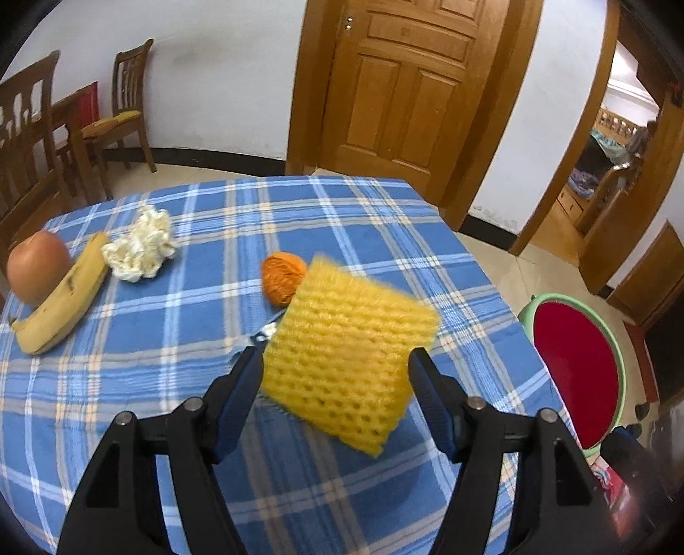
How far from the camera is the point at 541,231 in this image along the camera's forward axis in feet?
5.577

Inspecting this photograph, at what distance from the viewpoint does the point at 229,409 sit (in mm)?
70

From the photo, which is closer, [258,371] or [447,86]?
[258,371]

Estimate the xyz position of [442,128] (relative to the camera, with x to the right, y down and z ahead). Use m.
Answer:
(0.525, -0.781, 1.154)

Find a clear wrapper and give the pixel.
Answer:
[267,332]

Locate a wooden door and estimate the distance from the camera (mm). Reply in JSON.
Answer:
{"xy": [402, 85], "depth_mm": 1056}

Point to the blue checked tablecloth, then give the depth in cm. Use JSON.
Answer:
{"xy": [170, 385], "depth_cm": 12.7}

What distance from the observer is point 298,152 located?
48.34 inches

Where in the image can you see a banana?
(62, 308)

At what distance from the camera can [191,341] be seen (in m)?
0.151

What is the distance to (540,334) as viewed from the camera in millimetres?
334

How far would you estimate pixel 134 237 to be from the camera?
0.152 metres

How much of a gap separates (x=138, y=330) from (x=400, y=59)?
4.769 feet

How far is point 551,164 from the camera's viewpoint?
89.6cm

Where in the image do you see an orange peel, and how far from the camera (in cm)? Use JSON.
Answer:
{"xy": [283, 276], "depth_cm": 16.5}

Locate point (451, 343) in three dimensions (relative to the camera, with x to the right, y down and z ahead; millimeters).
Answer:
(85, 51, 188)

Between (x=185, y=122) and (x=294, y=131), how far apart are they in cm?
72.4

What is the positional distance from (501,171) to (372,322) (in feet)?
4.229

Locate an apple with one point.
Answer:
[37,265]

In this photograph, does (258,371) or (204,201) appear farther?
(204,201)

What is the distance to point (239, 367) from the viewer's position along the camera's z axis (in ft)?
0.299

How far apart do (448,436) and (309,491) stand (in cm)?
9.3

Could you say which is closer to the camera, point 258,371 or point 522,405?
point 258,371
